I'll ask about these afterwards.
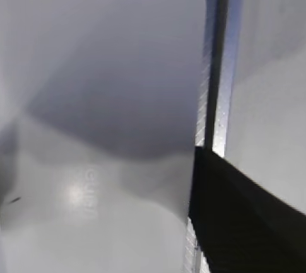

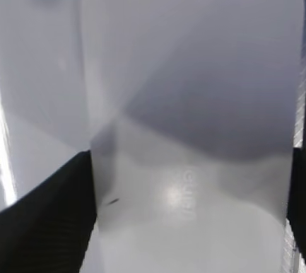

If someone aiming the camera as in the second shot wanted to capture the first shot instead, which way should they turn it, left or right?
right
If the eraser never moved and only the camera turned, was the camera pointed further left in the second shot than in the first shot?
yes
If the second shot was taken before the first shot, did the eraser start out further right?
yes
